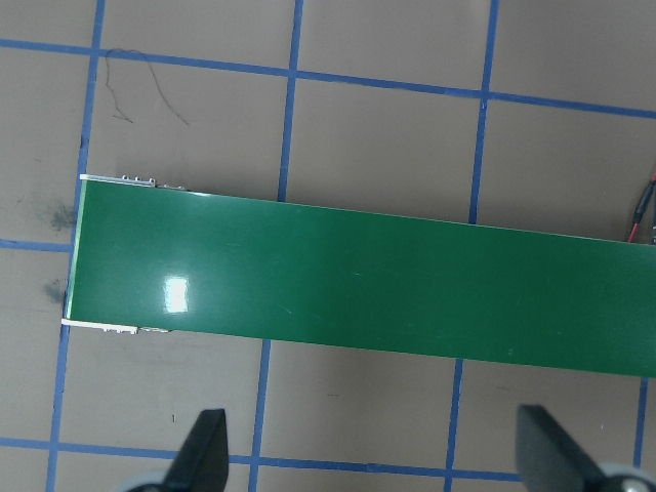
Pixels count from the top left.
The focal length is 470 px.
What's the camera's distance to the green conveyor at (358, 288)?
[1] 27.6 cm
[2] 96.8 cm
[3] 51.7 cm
3
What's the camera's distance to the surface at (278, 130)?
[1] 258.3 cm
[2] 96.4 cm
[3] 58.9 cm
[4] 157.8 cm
3
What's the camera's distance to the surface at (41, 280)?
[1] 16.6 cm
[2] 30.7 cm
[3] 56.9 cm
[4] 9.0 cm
3
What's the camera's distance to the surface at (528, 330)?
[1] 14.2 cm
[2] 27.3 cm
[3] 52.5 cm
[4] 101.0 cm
3
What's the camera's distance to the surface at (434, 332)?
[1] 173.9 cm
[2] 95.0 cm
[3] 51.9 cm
3
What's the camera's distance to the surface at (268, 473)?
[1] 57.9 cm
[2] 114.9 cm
1
